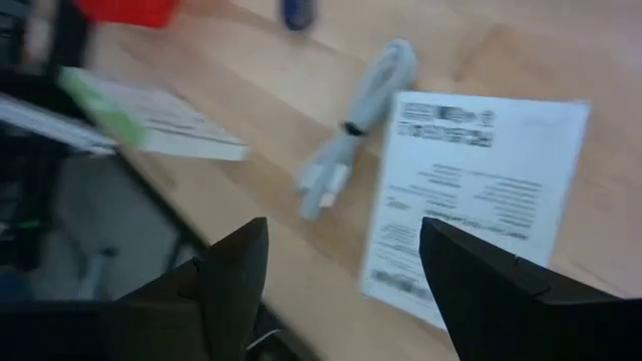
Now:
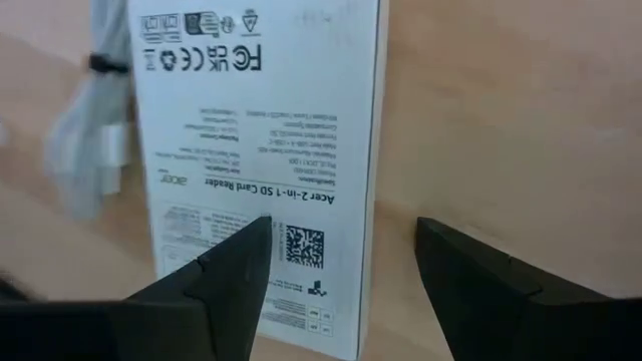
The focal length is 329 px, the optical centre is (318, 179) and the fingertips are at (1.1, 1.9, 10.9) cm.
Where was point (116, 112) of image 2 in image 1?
[349, 159]
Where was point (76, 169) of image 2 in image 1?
[313, 188]
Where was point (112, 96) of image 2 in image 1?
[350, 148]
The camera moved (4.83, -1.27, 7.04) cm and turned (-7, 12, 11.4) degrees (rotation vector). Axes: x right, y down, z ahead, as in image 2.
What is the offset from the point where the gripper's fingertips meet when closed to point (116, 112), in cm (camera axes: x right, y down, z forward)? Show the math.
Match in image 1: (349, 159)
Lens distortion: small
Without the rotation = (349, 159) rotated by (7, -12, -11.4) degrees = (271, 119)
Disparity in x = 271 − 116 = 155 px
Pixels from centre = 271 − 318 = -47 px
Depth = (focal length × move right − pixels from centre × move ahead) ÷ disparity = (329 × 4.83 − (-47) × 7.04) ÷ 155 = (1589.07 − (-330.88)) ÷ 155 = 1919.95 ÷ 155 = 12.4 cm
Right of the camera = (x − centre x) × depth ÷ focal length = (116 − 318) × 12.4 ÷ 329 = -7.6 cm
Down from the camera = (y − centre y) × depth ÷ focal length = (112 − 179) × 12.4 ÷ 329 = -2.5 cm
Offset = (right, down, depth) − fingertips = (-7.6, -2.5, 12.4) − (1.1, 1.9, 10.9) = (-8.7, -4.4, 1.5) cm
Is that point where the fingertips would close? no
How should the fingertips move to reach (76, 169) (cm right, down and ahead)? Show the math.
Match in image 1: (313, 188)
Lens distortion: small
Without the rotation = (313, 188) rotated by (7, -12, -11.4) degrees = (241, 155)
Disparity in x = 241 − 76 = 165 px
Pixels from centre = 241 − 318 = -77 px
Depth = (focal length × move right − pixels from centre × move ahead) ÷ disparity = (329 × 4.83 − (-77) × 7.04) ÷ 165 = (1589.07 − (-542.08)) ÷ 165 = 2131.15 ÷ 165 = 12.9 cm
Right of the camera = (x − centre x) × depth ÷ focal length = (76 − 318) × 12.9 ÷ 329 = -9.5 cm
Down from the camera = (y − centre y) × depth ÷ focal length = (169 − 179) × 12.9 ÷ 329 = -0.4 cm
Offset = (right, down, depth) − fingertips = (-9.5, -0.4, 12.9) − (1.1, 1.9, 10.9) = (-10.6, -2.3, 2.0) cm
Is that point where the fingertips would close? no
